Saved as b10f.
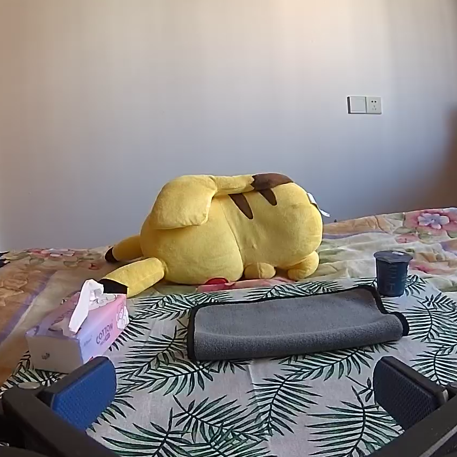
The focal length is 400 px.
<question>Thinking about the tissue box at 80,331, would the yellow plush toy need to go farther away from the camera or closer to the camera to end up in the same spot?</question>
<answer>closer</answer>
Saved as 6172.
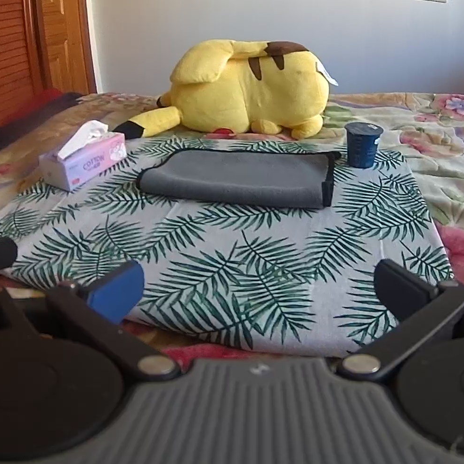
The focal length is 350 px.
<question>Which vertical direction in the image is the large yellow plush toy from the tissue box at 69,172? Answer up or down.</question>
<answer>up</answer>
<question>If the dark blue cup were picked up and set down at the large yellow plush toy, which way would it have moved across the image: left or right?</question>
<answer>left</answer>
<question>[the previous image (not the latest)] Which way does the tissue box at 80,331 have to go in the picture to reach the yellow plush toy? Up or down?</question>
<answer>up</answer>
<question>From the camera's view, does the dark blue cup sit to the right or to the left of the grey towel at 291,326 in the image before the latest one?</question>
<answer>right</answer>
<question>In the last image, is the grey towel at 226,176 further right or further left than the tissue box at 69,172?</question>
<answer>right</answer>
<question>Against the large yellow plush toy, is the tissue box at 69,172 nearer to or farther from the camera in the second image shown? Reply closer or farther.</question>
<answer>closer</answer>
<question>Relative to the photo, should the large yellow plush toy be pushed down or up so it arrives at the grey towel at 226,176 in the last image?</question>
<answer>down</answer>
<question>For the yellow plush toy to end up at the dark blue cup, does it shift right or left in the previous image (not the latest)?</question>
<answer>right</answer>
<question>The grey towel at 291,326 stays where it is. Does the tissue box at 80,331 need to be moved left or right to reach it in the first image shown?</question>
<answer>right</answer>
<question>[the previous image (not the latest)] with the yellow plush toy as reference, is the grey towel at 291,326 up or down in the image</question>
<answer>down</answer>
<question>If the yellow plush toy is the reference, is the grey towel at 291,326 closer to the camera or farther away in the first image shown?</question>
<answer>closer</answer>
